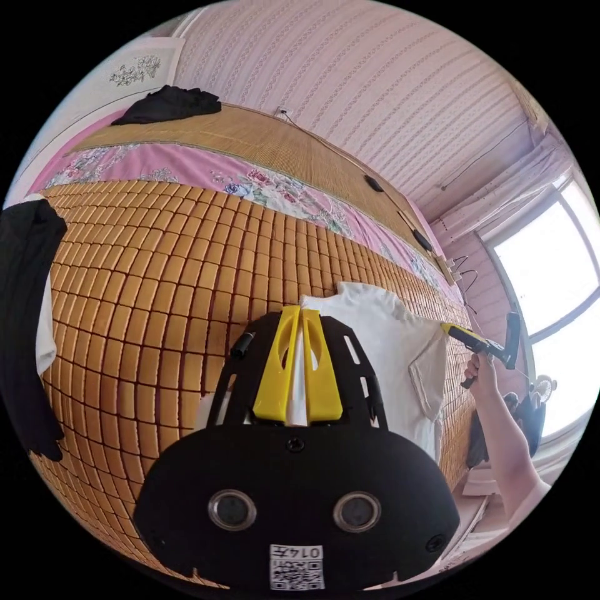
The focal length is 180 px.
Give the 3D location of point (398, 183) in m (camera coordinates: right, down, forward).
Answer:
(0.796, -1.024, 1.134)

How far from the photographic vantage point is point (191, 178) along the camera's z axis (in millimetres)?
245

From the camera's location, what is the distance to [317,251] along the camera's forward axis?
0.32 meters

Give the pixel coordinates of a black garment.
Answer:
(169, 103)

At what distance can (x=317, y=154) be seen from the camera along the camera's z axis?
0.60 metres

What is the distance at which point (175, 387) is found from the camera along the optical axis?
13.6 cm

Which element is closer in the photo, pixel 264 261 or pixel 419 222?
pixel 264 261

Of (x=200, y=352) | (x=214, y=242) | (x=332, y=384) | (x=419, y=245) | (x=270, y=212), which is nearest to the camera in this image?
(x=332, y=384)

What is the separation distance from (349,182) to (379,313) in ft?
1.90

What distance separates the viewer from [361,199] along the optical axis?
573mm

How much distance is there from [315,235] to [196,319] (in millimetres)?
266

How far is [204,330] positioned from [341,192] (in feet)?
1.90

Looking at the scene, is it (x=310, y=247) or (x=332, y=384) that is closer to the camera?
(x=332, y=384)

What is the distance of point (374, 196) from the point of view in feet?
2.21

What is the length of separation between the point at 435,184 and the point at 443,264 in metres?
0.97

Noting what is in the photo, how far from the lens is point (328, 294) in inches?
11.53

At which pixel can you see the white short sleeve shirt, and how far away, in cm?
(390, 369), 30.2 cm

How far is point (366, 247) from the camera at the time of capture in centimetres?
42.1

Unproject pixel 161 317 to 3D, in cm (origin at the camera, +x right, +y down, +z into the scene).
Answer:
(-15.3, 1.3, 15.3)
